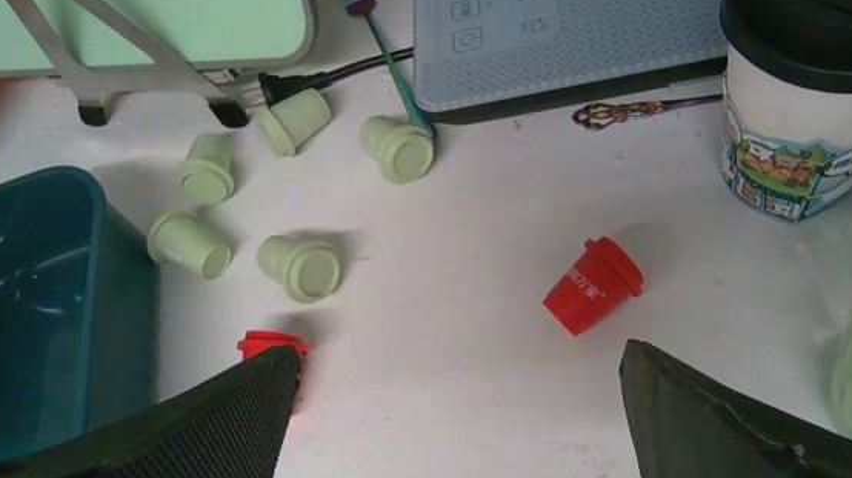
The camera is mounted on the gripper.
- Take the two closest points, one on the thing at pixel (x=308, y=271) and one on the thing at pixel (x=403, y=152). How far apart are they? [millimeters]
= 55
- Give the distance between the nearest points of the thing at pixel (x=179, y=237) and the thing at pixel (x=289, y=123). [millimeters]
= 66
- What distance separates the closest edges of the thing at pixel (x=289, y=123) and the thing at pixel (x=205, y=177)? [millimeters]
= 29
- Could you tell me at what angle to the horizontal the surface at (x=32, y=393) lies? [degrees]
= 2
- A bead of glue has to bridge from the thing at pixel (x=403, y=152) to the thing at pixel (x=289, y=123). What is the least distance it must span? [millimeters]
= 42
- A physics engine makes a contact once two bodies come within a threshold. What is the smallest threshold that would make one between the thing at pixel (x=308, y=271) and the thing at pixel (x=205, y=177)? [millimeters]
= 70
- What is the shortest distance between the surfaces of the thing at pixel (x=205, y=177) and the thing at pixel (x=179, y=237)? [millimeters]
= 24
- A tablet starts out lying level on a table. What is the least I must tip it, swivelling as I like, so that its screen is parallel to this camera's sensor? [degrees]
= 35
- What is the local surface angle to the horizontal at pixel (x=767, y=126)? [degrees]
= 83
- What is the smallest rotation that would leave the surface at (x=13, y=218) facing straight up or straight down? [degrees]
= 83
